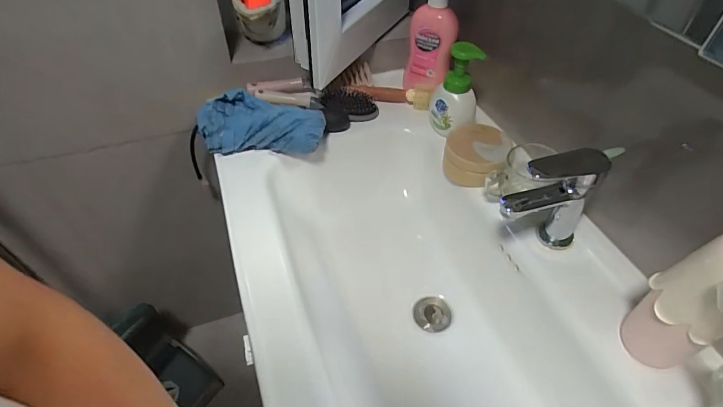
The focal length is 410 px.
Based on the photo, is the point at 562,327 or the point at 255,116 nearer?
the point at 562,327

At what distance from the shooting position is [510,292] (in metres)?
0.61

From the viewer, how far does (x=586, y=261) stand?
0.57 m

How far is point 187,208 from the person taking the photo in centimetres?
98.4

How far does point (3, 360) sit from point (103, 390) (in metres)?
0.06

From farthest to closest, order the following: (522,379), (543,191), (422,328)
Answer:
1. (422,328)
2. (522,379)
3. (543,191)

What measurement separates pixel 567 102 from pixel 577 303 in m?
0.39

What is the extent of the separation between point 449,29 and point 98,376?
725 mm

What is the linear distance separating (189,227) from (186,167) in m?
0.20

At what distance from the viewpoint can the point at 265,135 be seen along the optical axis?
68.2cm

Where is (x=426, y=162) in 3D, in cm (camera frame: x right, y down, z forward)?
(11.9, -7.6, 76.0)

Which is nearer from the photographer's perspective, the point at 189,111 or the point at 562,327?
the point at 562,327

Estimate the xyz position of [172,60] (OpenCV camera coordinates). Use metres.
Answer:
(-0.334, -0.253, 0.730)

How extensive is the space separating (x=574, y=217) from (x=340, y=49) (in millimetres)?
465

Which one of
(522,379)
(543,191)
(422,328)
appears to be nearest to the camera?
(543,191)

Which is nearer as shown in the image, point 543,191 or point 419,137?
point 543,191

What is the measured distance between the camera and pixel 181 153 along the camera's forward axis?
865mm

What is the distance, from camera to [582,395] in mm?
526

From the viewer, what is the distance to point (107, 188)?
0.91 m

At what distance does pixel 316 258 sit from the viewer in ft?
2.28

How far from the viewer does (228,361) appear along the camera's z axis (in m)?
1.25

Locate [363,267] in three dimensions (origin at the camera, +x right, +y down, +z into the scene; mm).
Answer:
(4, 109, 701)

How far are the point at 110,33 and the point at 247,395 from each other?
39.00 inches
